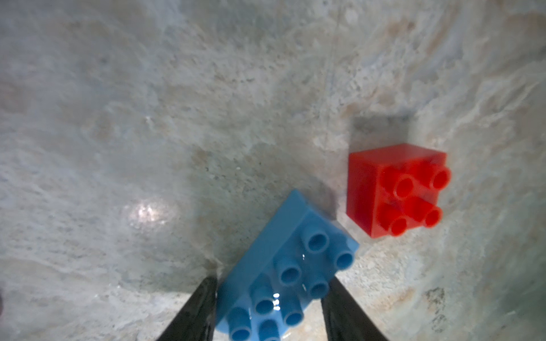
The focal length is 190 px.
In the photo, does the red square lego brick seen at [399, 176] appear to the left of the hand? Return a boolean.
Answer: False
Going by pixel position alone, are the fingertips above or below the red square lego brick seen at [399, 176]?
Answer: Below
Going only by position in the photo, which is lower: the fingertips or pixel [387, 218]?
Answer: The fingertips
